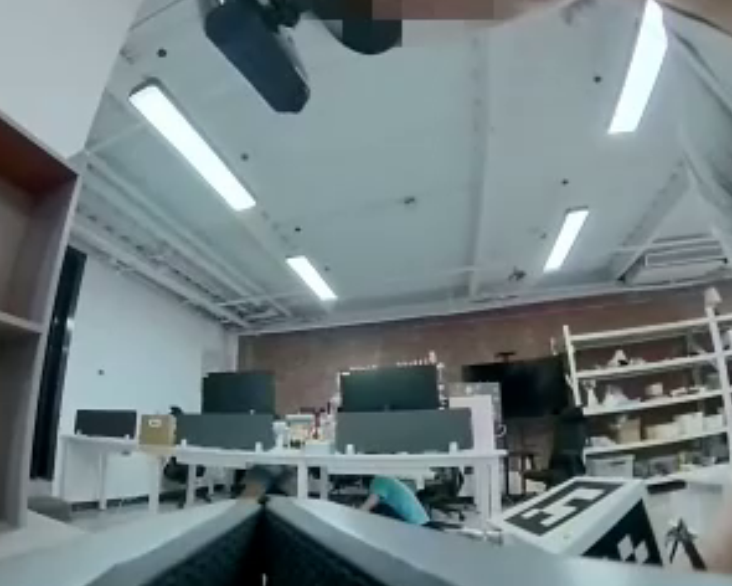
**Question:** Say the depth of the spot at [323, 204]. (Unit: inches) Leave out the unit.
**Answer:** 137.2

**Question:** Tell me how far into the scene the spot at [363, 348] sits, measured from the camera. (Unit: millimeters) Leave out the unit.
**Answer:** 5119

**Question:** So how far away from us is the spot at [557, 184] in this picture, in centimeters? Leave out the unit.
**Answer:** 347.6

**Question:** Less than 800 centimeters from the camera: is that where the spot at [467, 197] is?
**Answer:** yes

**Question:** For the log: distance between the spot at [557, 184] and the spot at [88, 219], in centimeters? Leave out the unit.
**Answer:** 455.4

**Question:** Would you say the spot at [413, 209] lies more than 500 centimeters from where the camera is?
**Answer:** no

